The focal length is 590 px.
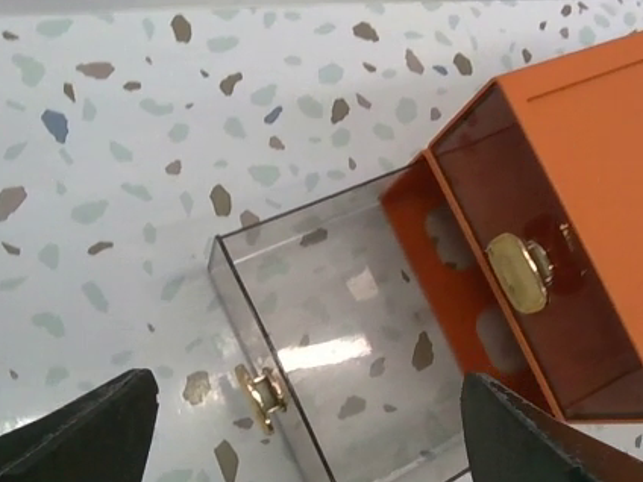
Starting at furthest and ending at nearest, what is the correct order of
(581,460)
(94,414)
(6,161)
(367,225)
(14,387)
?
(367,225) > (6,161) > (14,387) > (94,414) > (581,460)

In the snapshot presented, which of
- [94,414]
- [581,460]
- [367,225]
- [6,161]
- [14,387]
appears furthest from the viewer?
[367,225]

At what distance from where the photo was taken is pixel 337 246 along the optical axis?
1.235ft

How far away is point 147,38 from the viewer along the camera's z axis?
1.265ft

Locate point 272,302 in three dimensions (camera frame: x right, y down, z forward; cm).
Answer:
(-2.9, 3.7, 35.4)

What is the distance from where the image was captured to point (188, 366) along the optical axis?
1.083 ft

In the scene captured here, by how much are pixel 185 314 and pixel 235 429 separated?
0.071m

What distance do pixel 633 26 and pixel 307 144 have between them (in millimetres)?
328

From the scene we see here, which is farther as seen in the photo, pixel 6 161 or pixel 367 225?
pixel 367 225

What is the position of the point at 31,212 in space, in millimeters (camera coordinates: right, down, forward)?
(-161, -15, 333)

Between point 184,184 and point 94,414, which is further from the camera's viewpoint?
point 184,184

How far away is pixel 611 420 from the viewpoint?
26.3 cm

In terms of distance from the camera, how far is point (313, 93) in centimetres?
40.6

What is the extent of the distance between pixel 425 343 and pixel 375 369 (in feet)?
0.126

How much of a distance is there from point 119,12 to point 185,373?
0.758 ft

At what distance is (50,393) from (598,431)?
34.4cm

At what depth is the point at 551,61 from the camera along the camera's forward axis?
0.268 metres

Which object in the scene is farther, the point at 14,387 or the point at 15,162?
the point at 15,162

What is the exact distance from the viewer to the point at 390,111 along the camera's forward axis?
1.373 feet

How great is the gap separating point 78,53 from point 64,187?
0.087 meters

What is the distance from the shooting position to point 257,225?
29.9 cm

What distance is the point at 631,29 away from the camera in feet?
1.680

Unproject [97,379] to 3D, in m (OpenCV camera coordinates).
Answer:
(-0.120, 0.075, 0.316)
